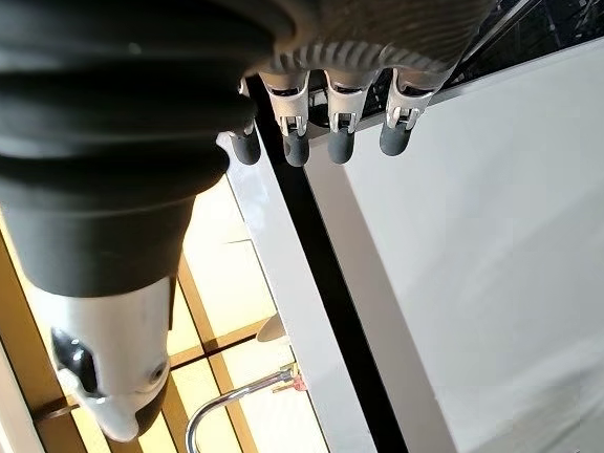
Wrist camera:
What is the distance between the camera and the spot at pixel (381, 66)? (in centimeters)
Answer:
The camera is separated from the spot at pixel (381, 66) by 8.8 cm.
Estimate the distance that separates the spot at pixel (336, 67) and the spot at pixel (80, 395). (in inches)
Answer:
In the real scene, the spot at pixel (336, 67) and the spot at pixel (80, 395) are separated by 3.9 in, point to point.
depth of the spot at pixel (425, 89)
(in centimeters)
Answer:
The estimated depth of the spot at pixel (425, 89) from the camera is 13.0 cm.
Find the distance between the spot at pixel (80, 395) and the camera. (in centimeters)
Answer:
The spot at pixel (80, 395) appears at a camera distance of 7.3 cm.
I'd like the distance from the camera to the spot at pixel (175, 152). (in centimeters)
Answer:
Along the camera's viewing axis, the spot at pixel (175, 152) is 6.1 cm out.
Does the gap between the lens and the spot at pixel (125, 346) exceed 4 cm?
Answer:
yes
